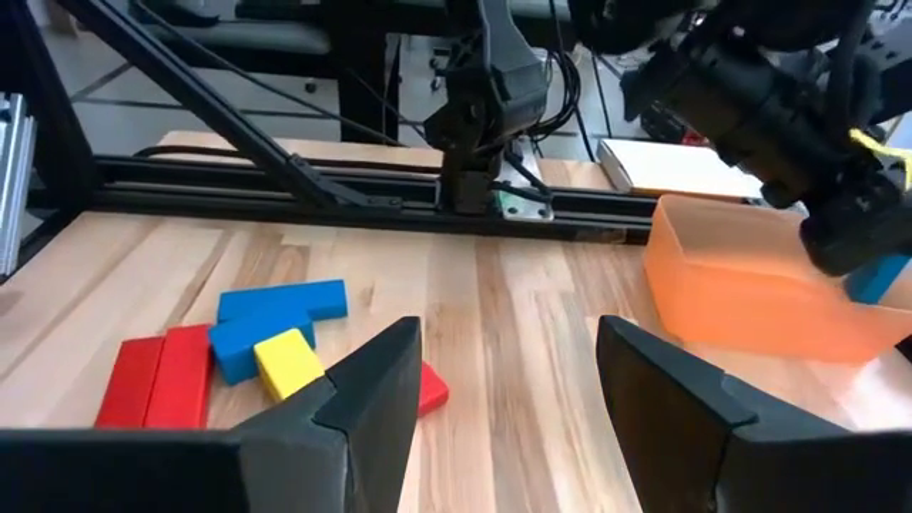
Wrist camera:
Once the photo is flipped top to bottom, which side of the frame holds the red block at (178, 403), right or left? Left.
Would the right arm have the shorter reach to the blue block at (238, 334), if arms stood at the photo's left and right edges? No.
Moving sideways, through which edge could the red block at (178, 403) leave the frame after the shorter trip: right or left? Left.
